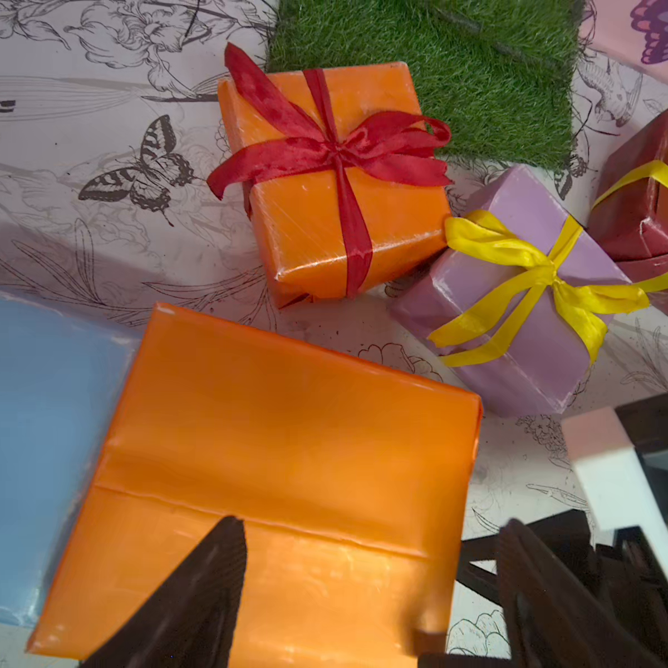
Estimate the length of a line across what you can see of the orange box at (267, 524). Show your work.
True span ≈ 17.3 cm
Edges: (94, 476), (454, 576)
Span in pixels = √((454 - 94)² + (576 - 476)²) = 374 px
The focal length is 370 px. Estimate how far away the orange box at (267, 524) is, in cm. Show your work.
Depth = focal length × true span / span in pixels = 370 × 17.3 / 374 = 17.1 cm
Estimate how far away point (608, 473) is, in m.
0.12
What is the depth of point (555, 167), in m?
0.40
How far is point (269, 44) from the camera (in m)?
0.34
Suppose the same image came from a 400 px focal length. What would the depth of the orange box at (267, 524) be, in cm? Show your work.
Depth = focal length × true span / span in pixels = 400 × 17.3 / 374 = 18.5 cm
